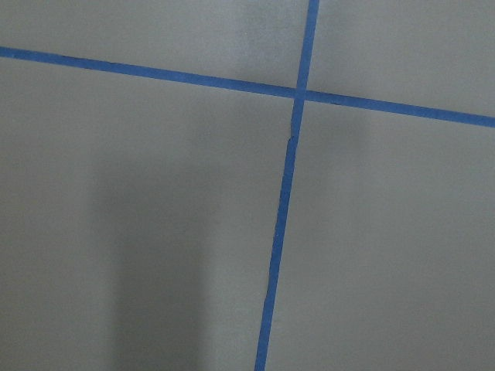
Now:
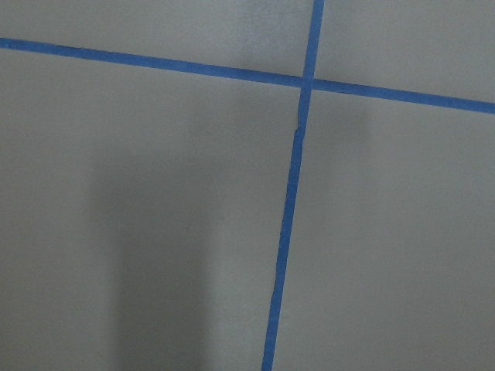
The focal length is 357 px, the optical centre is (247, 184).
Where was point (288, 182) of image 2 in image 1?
[282, 188]
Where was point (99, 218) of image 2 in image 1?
[98, 222]
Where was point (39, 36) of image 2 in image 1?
[44, 47]
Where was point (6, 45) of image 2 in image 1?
[12, 55]
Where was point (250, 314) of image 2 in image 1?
[243, 317]
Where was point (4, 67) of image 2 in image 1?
[9, 76]
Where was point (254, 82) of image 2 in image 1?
[250, 93]
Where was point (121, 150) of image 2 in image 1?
[121, 156]
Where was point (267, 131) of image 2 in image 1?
[261, 140]
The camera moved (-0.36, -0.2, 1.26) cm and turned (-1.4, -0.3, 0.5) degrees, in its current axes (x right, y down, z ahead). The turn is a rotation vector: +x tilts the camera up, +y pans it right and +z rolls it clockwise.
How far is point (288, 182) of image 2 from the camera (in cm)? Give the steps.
Match in image 1: (282, 188)
Lens distortion: small
With the camera's turn undone = (282, 188) rotated by (1.4, 0.3, -0.5) degrees = (284, 179)
Disparity in x = 284 − 288 = -4 px, too small to triangulate
Estimated depth ≈ 34.6 cm
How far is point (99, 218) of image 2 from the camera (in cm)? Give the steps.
Match in image 1: (98, 222)
Lens distortion: small
With the camera's turn undone = (98, 222) rotated by (1.4, 0.3, -0.5) degrees = (101, 214)
Disparity in y = 214 − 218 = -4 px, too small to triangulate
Estimated depth ≈ 34.5 cm
